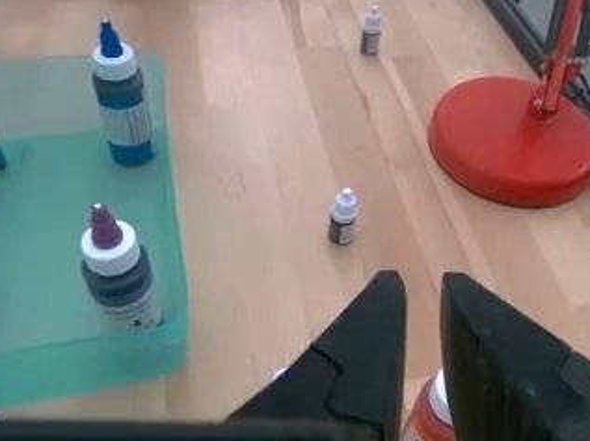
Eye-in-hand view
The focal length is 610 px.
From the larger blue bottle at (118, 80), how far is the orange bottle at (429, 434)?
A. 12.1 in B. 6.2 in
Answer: A
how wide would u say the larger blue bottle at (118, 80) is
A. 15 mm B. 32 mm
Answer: B
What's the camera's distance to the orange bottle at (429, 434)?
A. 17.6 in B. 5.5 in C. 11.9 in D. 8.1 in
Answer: C
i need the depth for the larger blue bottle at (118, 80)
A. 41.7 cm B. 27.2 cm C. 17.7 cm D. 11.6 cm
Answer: A
